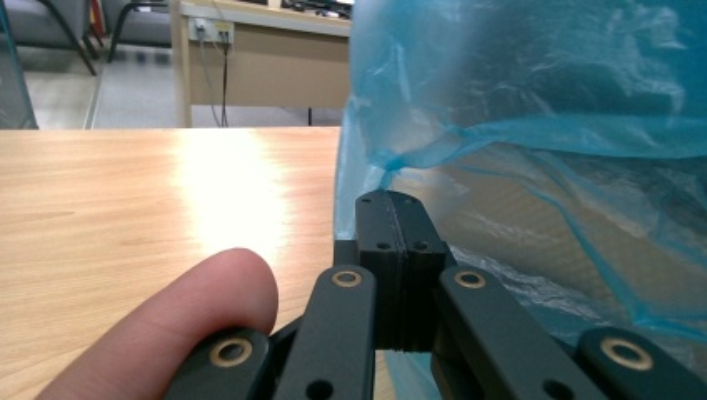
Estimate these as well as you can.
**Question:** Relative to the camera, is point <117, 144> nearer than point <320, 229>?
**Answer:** No.

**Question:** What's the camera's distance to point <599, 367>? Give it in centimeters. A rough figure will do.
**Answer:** 5 centimeters.

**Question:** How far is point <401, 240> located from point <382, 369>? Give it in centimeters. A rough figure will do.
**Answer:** 17 centimeters.

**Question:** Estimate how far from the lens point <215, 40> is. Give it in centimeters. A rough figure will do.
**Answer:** 144 centimeters.

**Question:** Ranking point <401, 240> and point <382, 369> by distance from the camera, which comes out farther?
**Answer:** Point <382, 369>.

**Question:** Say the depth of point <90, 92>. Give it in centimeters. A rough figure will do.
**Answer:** 236 centimeters.

